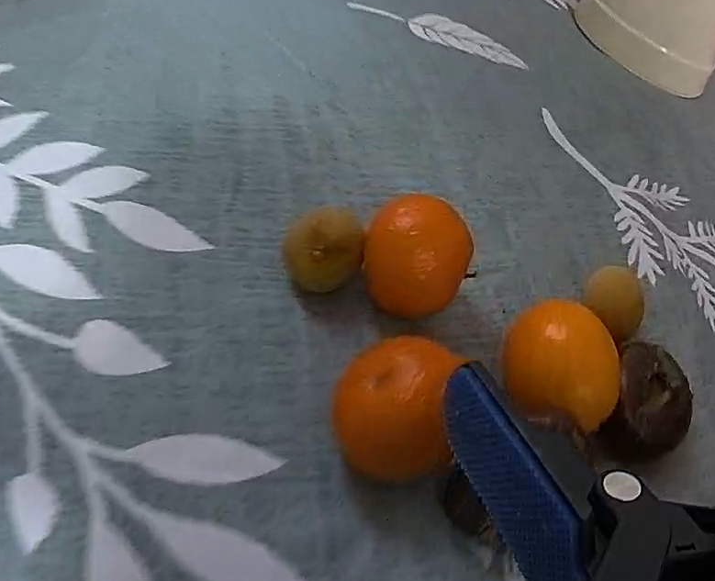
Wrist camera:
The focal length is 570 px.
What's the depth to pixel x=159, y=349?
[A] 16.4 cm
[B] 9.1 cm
A
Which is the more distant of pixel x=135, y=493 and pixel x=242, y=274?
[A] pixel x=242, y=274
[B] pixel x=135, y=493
A
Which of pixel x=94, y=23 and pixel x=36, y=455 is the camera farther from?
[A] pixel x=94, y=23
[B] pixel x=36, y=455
A
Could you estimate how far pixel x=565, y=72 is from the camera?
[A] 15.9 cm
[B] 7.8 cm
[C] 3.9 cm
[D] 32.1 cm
D
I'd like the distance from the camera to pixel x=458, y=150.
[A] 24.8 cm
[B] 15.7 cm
A
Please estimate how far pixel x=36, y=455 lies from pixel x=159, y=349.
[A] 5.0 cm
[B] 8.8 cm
A
